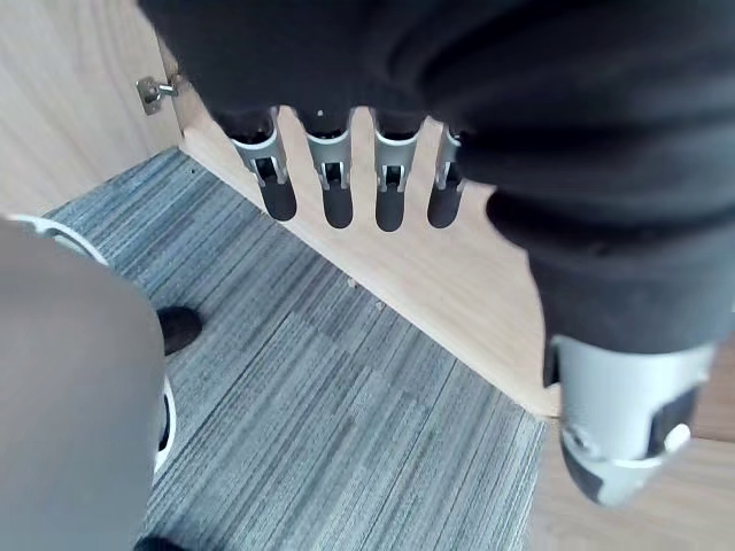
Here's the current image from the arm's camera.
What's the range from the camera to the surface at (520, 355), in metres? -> 0.66 metres
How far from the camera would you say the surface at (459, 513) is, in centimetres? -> 61 centimetres
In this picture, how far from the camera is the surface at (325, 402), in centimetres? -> 58 centimetres
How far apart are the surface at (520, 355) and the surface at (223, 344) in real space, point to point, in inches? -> 21 inches
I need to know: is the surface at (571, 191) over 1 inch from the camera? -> yes
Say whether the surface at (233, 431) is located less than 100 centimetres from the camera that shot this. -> yes
